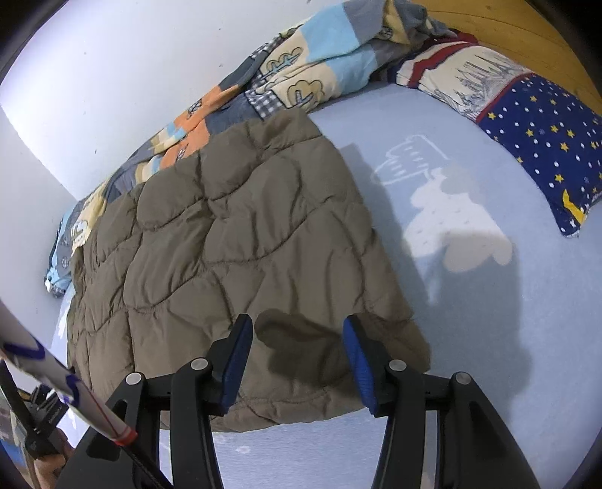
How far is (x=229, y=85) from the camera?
1.548ft

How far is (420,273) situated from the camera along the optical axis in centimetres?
19.0

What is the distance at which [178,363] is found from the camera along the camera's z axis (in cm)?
12.1

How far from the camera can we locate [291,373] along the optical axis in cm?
12.0

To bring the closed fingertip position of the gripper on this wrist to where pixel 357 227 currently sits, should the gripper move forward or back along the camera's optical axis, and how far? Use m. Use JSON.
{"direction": "forward", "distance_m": 0.020}

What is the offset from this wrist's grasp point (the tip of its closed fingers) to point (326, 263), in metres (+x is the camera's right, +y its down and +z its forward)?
(0.017, -0.034, 0.011)

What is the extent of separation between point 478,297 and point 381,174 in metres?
0.191

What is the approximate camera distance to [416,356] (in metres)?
0.114

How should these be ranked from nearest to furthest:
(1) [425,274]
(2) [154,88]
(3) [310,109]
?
1. (1) [425,274]
2. (3) [310,109]
3. (2) [154,88]

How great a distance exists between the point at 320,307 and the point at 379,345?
5.0cm

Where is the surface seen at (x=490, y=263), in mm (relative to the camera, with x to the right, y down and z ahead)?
(183, 4, 162)

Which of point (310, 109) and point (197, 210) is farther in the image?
point (310, 109)

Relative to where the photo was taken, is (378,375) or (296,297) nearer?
(378,375)

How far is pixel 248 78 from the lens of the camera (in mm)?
454

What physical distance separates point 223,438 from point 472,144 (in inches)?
19.51

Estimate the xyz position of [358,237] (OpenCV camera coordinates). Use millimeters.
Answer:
(40, -14, 146)

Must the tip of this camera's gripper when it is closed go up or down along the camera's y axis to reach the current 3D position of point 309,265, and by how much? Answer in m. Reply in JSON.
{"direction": "up", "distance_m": 0.033}

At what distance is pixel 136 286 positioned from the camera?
0.151 metres

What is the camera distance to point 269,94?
1.323ft

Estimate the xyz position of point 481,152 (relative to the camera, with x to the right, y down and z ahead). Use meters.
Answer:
(0.270, -0.156, 0.229)

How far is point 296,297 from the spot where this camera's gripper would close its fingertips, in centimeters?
1.6

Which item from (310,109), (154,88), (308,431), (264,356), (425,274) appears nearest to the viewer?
(264,356)

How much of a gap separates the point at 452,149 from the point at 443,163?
0.152 ft

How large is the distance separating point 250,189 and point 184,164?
10.5 centimetres

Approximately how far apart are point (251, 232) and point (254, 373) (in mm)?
96

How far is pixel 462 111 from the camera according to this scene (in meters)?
0.284
